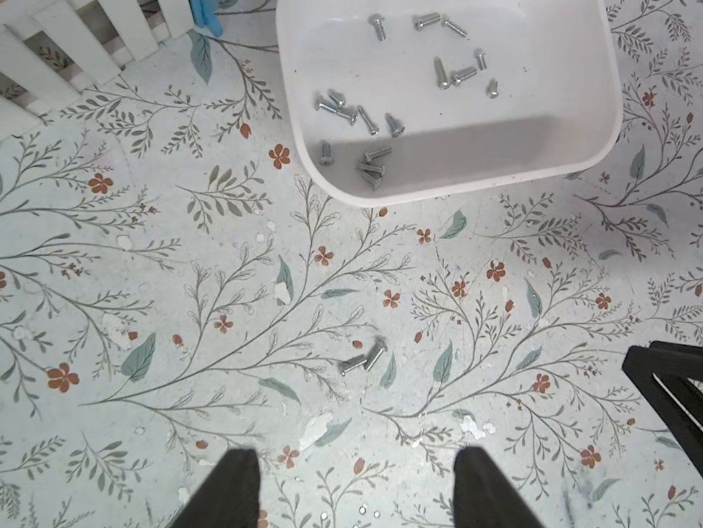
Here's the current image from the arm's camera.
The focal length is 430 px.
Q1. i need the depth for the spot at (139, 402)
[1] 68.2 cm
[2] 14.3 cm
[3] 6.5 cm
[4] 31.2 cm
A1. 4

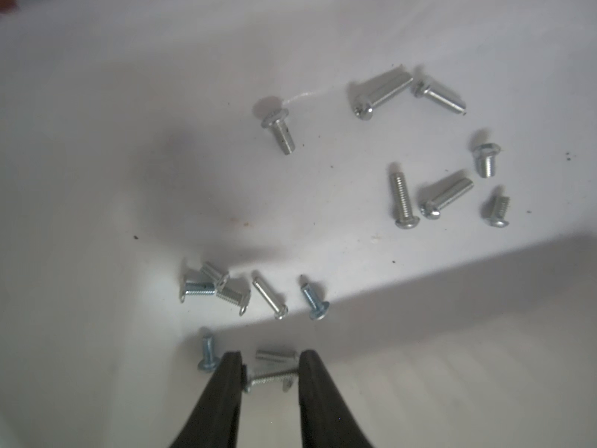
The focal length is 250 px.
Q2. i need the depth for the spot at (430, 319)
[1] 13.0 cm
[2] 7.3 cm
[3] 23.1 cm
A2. 1

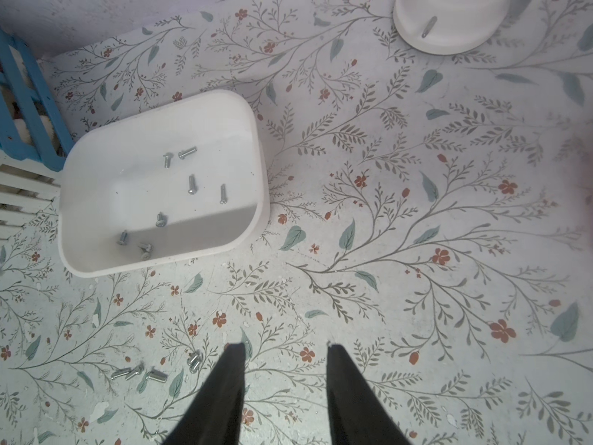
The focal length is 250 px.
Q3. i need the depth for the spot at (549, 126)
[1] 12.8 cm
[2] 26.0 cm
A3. 2

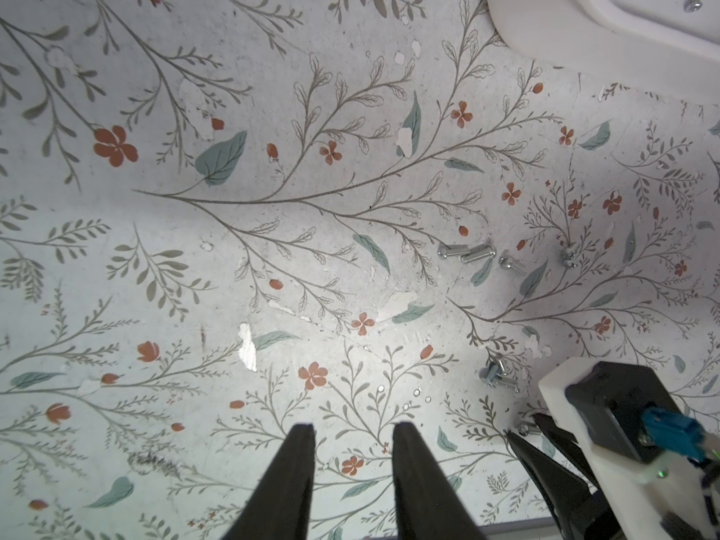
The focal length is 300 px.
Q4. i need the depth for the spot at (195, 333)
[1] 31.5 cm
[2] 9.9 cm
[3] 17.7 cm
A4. 3

